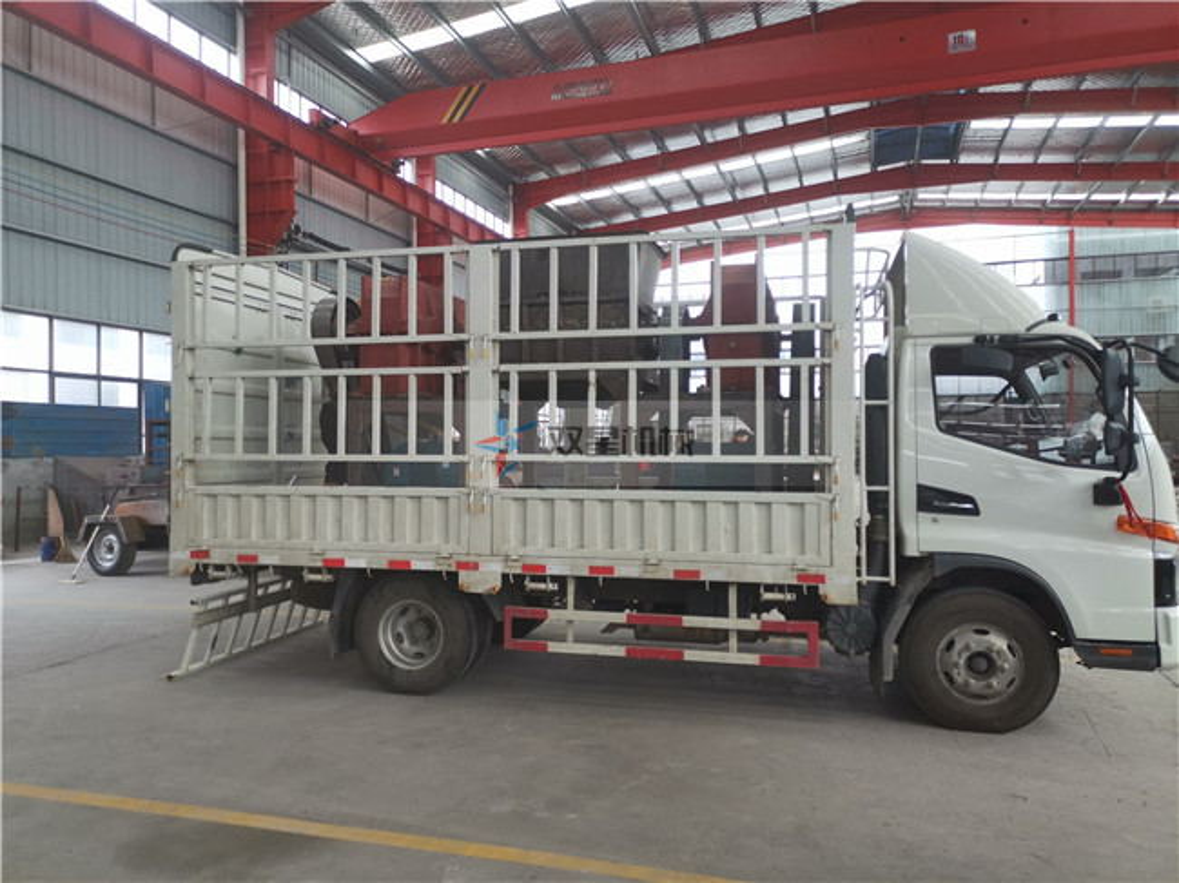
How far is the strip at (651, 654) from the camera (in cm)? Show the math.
Edges: (626, 652), (684, 655)
True span ~ 33.3 cm
Span in pixels = sqrt((684 - 626)**2 + (655 - 652)**2) = 58 px
Focal length ~ 920 px
Distance from the camera = focal length * true span / span in pixels = 920 * 33.3 / 58 = 528.2 cm
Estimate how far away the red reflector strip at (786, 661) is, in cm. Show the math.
Edges: (760, 661), (818, 662)
True span ~ 32.5 cm
Span in pixels = sqrt((818 - 760)**2 + (662 - 661)**2) = 58 px
Distance from the camera = focal length * true span / span in pixels = 920 * 32.5 / 58 = 515.5 cm
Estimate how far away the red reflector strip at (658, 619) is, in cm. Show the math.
Edges: (626, 619), (683, 620)
True span ~ 32.5 cm
Span in pixels = sqrt((683 - 626)**2 + (620 - 619)**2) = 57 px
Distance from the camera = focal length * true span / span in pixels = 920 * 32.5 / 57 = 524.6 cm
